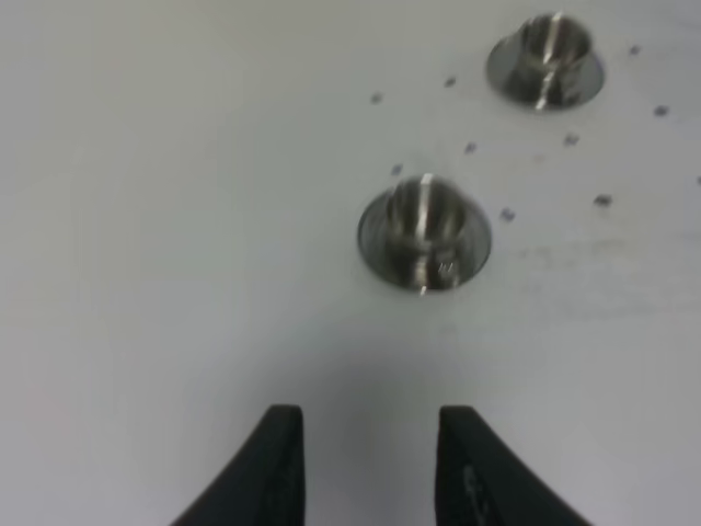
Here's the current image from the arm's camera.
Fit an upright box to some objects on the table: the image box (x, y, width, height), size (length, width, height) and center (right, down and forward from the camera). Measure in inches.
- shiny metal cup: [358, 174, 133, 119], [3.7, 2.8, 1.6], [2.1, -0.7, 18.6] in

